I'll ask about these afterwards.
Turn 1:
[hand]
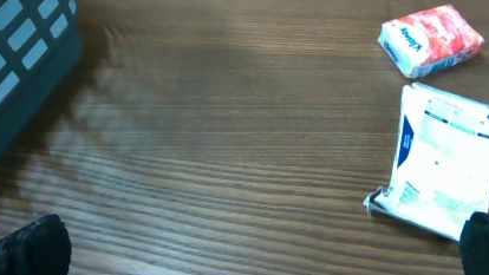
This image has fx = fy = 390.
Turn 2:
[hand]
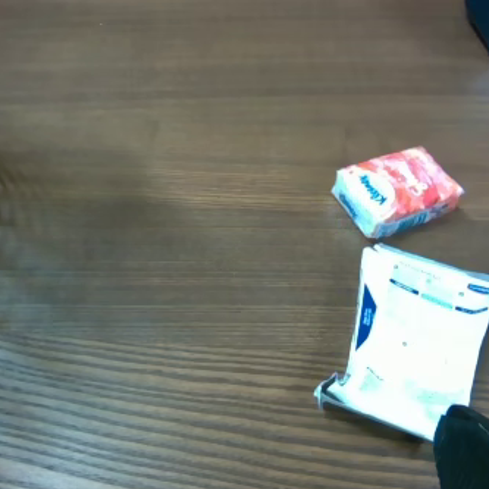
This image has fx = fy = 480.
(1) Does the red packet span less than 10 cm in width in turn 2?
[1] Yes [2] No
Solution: 1
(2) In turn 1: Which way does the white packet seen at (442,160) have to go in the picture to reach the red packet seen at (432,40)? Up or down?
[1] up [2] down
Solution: 1
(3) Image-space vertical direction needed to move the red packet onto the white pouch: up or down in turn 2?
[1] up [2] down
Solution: 2
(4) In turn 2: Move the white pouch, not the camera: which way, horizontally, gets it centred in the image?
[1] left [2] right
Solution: 1
